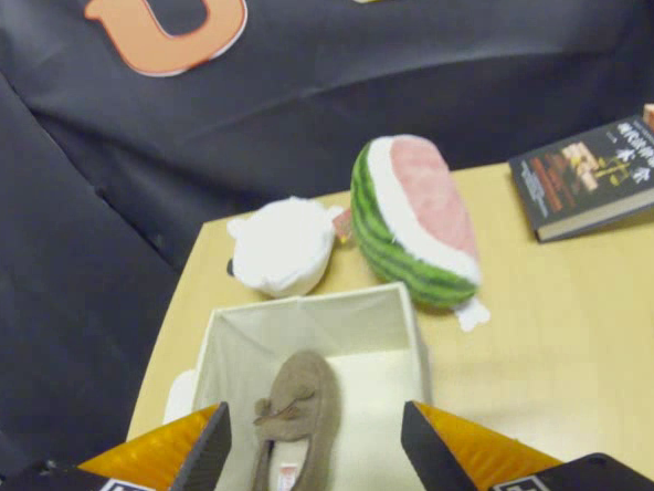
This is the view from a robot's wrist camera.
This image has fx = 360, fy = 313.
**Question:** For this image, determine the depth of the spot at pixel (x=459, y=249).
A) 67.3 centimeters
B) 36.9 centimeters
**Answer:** B

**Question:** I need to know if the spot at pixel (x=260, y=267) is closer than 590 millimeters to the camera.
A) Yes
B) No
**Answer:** A

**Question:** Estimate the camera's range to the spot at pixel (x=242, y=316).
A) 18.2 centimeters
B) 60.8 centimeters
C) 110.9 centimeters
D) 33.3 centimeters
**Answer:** D

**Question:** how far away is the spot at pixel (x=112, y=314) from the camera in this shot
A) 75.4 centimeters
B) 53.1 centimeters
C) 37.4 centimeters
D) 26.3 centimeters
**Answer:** A

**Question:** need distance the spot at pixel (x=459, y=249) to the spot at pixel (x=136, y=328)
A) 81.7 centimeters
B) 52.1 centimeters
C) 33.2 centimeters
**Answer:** A

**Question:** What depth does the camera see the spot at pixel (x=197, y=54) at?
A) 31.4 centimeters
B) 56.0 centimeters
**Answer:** B

